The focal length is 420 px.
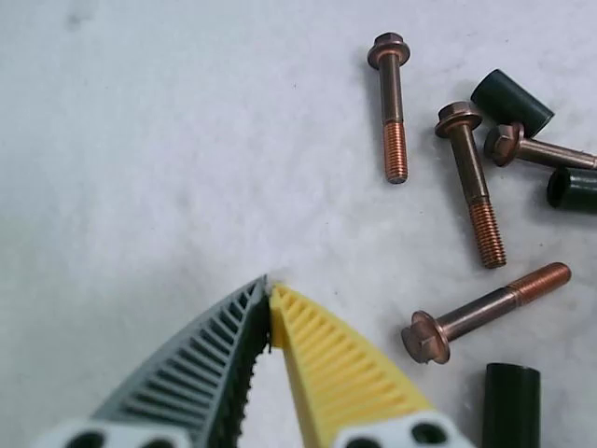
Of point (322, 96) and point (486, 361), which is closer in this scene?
point (486, 361)

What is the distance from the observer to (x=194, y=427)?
76 mm

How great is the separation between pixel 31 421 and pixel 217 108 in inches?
5.42

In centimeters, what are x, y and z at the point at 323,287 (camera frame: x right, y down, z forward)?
(1.2, 2.6, 16.2)

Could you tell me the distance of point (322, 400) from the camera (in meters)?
0.086

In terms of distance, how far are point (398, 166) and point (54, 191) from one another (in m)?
0.141

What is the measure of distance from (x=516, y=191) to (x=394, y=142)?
5.6 cm

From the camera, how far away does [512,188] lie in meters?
0.180

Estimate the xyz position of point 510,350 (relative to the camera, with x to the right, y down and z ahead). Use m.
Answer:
(0.081, 0.048, 0.156)

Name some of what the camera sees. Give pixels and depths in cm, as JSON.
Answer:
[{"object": "loose sleeve", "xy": [574, 187], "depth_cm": 16.6}, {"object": "bolt heads", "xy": [505, 146], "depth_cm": 17.6}, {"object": "others", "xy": [392, 106], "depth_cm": 18.3}]

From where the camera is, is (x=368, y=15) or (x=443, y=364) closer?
(x=443, y=364)

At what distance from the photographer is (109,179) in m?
0.174

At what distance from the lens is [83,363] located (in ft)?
0.491

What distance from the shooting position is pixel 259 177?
0.582 ft

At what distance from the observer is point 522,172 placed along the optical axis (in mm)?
182

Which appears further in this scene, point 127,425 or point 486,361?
point 486,361

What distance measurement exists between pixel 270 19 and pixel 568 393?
0.662 feet

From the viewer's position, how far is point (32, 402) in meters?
0.145
